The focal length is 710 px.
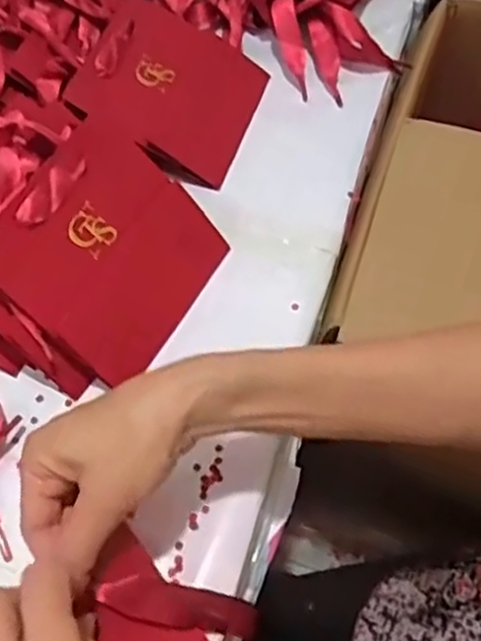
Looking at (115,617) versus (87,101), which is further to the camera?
(87,101)

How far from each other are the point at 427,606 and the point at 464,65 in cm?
51.5

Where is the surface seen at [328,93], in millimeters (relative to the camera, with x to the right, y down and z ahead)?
(76, -196, 606)

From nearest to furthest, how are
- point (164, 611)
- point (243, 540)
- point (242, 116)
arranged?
1. point (164, 611)
2. point (243, 540)
3. point (242, 116)

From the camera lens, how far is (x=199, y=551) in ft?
1.353

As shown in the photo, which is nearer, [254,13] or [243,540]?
[243,540]

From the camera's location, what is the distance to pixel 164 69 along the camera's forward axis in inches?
22.59

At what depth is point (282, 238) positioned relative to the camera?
0.538 m

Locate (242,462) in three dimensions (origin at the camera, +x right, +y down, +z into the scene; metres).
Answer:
(0.001, 0.087, 0.443)

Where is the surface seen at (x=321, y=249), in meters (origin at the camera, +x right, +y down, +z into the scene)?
(0.060, -0.052, 0.527)

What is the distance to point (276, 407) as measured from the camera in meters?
0.355

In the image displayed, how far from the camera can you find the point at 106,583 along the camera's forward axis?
1.177 feet

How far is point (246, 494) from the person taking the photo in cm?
43.4

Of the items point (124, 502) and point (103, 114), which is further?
point (103, 114)

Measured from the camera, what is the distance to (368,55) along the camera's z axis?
613mm

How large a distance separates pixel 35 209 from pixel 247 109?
0.794 feet

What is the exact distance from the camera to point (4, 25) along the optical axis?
535 millimetres

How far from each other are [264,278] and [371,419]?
18.8 cm

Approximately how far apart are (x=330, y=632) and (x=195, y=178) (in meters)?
0.372

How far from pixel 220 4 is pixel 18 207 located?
12.95 inches

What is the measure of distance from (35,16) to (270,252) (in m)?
0.256

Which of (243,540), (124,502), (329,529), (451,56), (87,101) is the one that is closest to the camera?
(124,502)

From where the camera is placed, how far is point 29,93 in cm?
53.9
